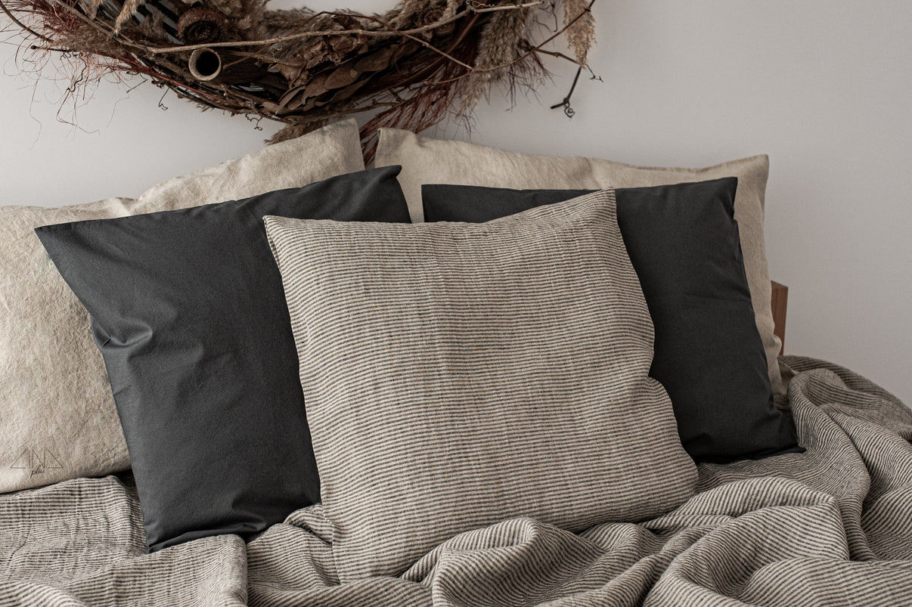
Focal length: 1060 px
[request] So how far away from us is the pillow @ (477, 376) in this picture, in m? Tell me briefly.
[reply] The estimated depth of the pillow @ (477, 376) from the camera is 1.32m.
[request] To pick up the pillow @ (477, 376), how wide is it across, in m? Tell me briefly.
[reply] The pillow @ (477, 376) is approximately 0.49m in width.
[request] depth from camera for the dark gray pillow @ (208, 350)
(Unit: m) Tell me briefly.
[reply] From the lens, the dark gray pillow @ (208, 350) is about 1.34m away.
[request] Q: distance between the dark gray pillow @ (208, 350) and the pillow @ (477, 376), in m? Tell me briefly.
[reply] The distance of the dark gray pillow @ (208, 350) from the pillow @ (477, 376) is about 0.34m.
